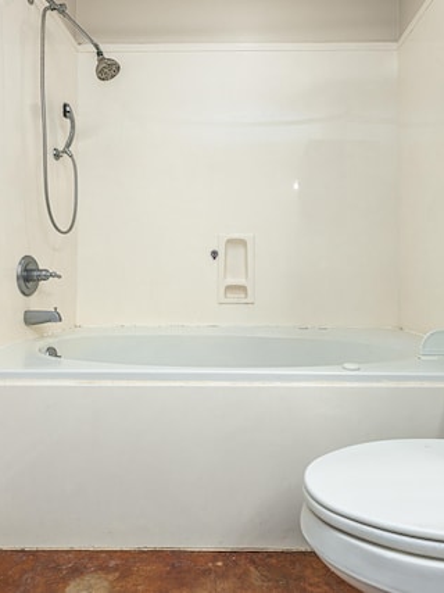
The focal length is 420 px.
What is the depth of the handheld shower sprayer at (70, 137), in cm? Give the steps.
Endpoints: (68, 103), (56, 160)
Real size ≈ 26.5 cm
Size in the image = √((68 - 56)² + (160 - 103)²) = 58 px
Distance = focal length · real size / size in the image = 420 · 26.5 / 58 = 191.9 cm
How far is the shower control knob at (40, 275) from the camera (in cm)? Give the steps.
Endpoints: (20, 293), (56, 271)
Real size ≈ 16.4 cm
Size in the image = √((56 - 20)² + (293 - 271)²) = 42 px
Distance = focal length · real size / size in the image = 420 · 16.4 / 42 = 164.0 cm
